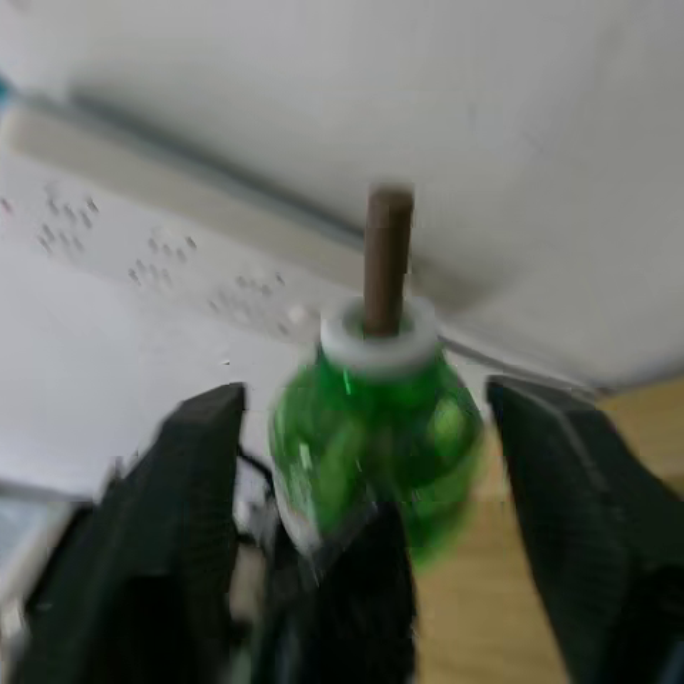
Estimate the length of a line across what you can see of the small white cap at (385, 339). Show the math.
Physical span ≈ 2.1 cm
Edges: (321, 339), (439, 339)
Span in the image = 439 − 321 = 118 px
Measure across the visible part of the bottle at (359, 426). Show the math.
Physical span ≈ 4.0 cm
Edges: (273, 418), (481, 438)
Span in the image = √((481 − 273)² + (438 − 418)²) = 209 px
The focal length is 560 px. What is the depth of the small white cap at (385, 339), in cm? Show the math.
Depth = focal length × physical span ÷ span in the image = 560 × 2.1 ÷ 118 = 10.0 cm
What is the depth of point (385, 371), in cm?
9.5
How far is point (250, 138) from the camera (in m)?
0.224
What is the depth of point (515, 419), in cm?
8.9
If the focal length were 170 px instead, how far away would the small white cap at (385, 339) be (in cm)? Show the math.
Depth = focal length × physical span ÷ span in the image = 170 × 2.1 ÷ 118 = 3.0 cm
